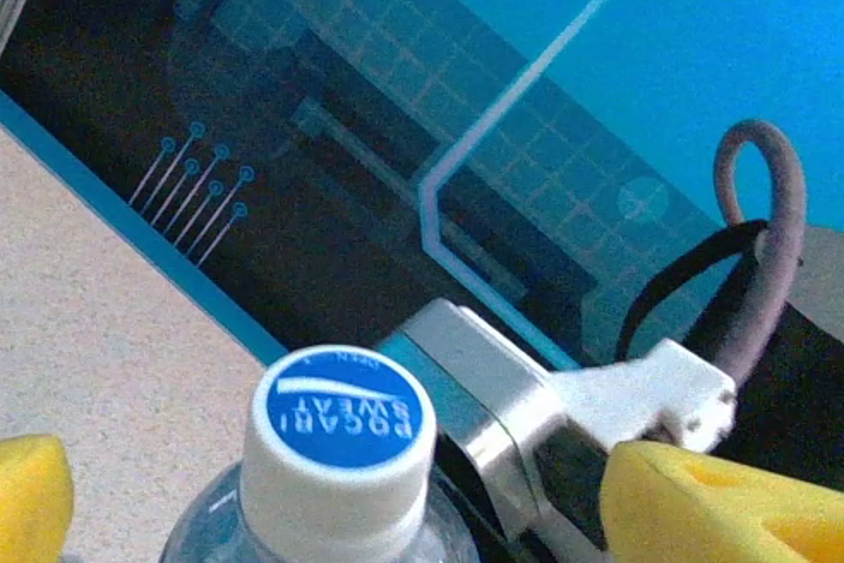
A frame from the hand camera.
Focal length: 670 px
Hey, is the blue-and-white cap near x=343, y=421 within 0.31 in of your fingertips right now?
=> no
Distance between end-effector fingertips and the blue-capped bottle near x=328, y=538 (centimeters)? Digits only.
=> 1.4
